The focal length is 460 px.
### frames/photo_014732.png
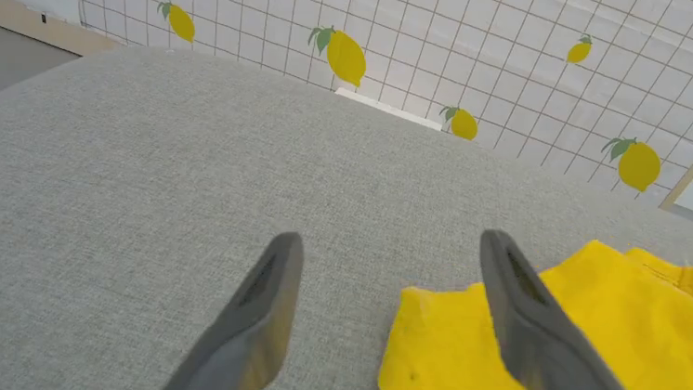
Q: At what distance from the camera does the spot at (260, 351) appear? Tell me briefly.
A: Around 7.8 cm.
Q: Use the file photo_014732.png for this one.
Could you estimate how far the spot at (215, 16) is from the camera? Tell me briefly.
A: I'd say 88.1 cm.
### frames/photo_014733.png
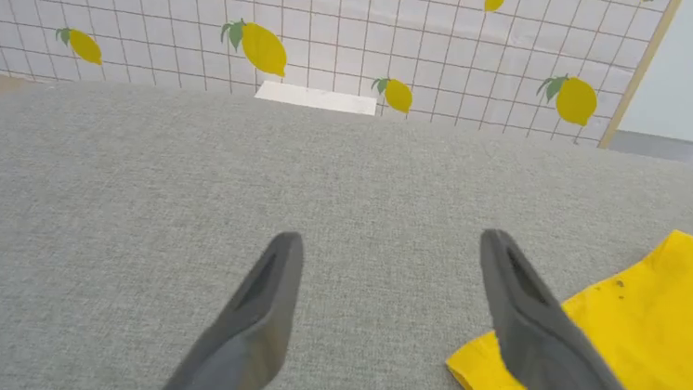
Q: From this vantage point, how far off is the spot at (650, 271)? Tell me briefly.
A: About 22.2 cm from the camera.
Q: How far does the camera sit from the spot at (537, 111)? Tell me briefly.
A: Estimated at 83.8 cm.
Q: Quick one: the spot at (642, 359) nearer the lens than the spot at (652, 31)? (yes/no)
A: Yes
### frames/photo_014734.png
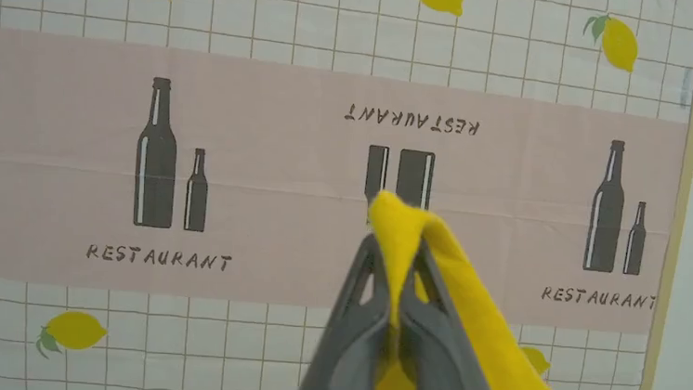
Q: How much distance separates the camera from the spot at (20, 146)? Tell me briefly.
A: Close to 56.4 cm.
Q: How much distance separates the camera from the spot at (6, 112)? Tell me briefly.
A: That's 55.6 cm.
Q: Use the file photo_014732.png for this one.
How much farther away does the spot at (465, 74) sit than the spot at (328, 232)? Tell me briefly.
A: Estimated 57.7 cm.
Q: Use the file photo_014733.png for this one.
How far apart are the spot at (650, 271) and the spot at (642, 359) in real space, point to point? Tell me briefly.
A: Around 6.2 cm.
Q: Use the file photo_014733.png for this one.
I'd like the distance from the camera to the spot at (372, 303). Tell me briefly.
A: I'd estimate 20.1 cm.
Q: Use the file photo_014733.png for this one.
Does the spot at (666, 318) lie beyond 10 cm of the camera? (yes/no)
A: Yes
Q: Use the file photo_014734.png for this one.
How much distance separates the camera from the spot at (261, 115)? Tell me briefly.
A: Depth: 56.4 cm.
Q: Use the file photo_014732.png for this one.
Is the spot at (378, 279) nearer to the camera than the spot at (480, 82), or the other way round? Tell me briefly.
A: Looks like the spot at (378, 279).
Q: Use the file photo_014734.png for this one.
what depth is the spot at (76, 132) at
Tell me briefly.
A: I'd say 56.6 cm.
